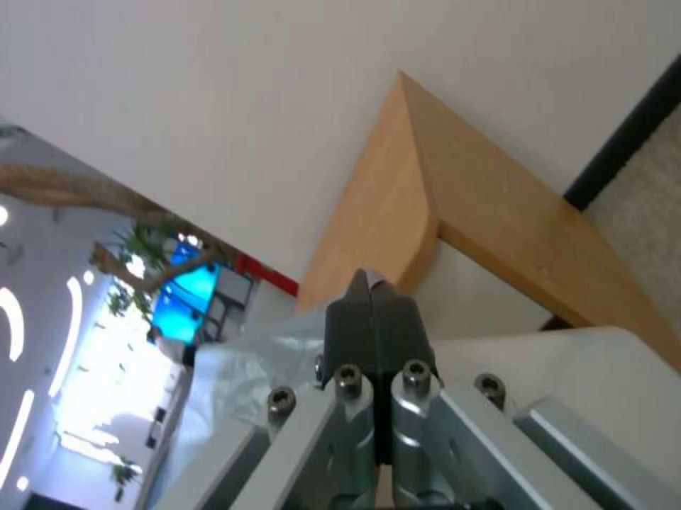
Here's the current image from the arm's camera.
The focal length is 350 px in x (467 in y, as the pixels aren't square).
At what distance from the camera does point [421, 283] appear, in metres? 0.338
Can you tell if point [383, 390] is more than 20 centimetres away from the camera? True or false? false
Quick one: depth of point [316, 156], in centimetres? 67.0
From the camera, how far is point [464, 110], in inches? 24.5
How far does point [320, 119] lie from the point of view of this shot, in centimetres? 63.7
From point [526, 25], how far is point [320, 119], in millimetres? 366
